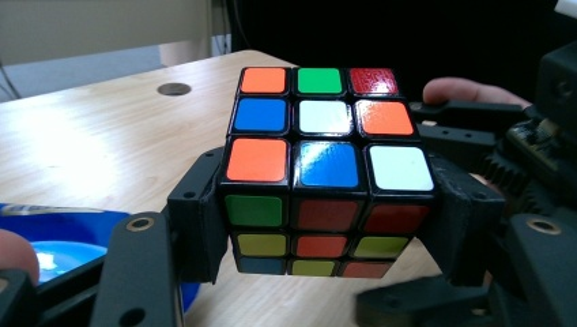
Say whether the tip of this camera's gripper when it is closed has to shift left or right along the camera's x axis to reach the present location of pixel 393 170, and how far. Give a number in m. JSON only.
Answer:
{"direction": "right", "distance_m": 0.018}

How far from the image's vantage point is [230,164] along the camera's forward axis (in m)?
0.080

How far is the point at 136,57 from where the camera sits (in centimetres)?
154.4

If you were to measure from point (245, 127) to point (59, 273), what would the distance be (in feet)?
0.495

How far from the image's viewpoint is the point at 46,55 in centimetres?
122.8

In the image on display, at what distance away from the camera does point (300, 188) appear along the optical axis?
75mm

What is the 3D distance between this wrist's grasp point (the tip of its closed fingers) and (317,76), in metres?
0.033

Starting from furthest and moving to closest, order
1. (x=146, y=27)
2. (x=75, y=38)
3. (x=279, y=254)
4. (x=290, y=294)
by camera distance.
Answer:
1. (x=146, y=27)
2. (x=75, y=38)
3. (x=290, y=294)
4. (x=279, y=254)

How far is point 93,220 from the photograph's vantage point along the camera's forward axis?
18.2cm

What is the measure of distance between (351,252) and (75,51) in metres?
1.634

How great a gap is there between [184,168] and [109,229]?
0.420 ft

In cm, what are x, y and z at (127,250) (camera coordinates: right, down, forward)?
(-3.4, 1.8, 6.3)

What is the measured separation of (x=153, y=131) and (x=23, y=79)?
1.307m

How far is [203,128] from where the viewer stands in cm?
36.7

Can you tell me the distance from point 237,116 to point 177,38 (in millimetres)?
1830

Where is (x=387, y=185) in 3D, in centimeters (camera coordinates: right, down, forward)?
(2.5, 0.6, 7.6)

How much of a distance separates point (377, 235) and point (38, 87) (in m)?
1.651

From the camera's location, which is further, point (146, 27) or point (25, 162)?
point (146, 27)

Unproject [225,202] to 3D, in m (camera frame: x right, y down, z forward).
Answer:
(-0.017, 0.011, 0.081)

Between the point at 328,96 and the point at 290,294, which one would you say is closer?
the point at 328,96

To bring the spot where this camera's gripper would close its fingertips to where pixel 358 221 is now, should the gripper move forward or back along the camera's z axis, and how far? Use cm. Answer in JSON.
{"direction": "back", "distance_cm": 3.0}

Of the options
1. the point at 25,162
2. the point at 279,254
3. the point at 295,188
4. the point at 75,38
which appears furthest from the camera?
the point at 75,38

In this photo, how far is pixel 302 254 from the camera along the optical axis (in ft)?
0.318

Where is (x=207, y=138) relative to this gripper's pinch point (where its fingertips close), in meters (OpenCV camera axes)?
(-0.106, -0.032, 0.240)

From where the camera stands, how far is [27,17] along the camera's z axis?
1134mm

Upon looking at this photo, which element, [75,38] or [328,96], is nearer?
[328,96]

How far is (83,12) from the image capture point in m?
1.265
